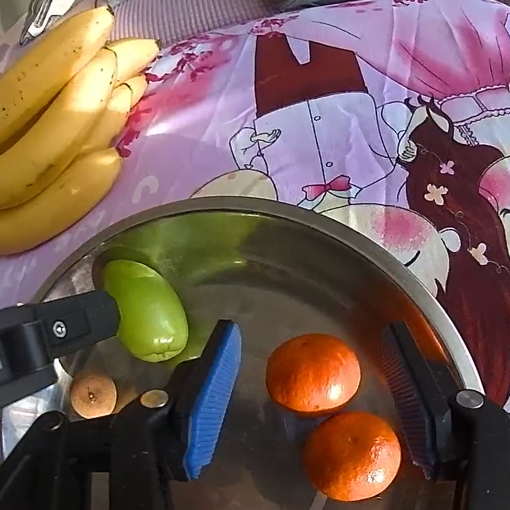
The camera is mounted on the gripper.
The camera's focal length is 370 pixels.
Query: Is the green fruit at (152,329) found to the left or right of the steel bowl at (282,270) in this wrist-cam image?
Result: left
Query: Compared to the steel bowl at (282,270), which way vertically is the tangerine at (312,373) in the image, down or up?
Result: down
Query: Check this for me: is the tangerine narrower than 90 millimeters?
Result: yes
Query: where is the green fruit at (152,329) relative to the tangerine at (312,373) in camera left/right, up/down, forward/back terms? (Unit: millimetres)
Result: left by 70 millimeters, then up by 9 millimeters, then forward by 18 millimeters
